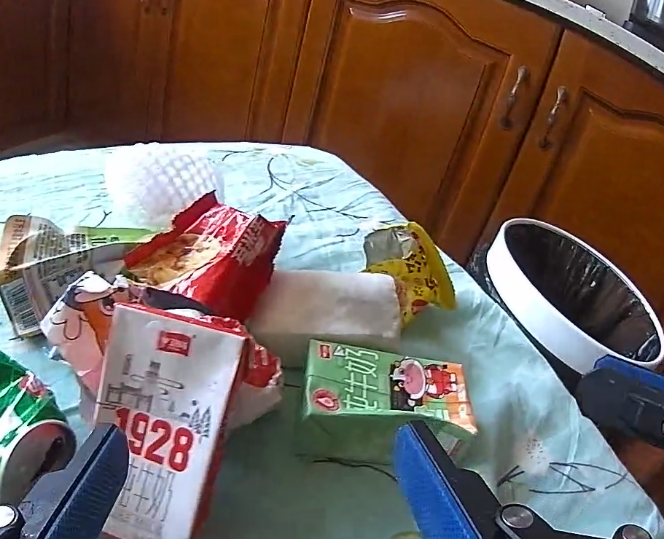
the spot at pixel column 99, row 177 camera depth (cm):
34
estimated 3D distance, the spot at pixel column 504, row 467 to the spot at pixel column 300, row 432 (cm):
12
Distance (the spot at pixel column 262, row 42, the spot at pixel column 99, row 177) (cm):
63
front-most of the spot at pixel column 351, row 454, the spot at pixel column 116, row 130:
spot at pixel column 351, row 454
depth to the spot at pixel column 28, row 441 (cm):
11
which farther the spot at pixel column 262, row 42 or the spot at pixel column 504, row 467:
spot at pixel column 262, row 42
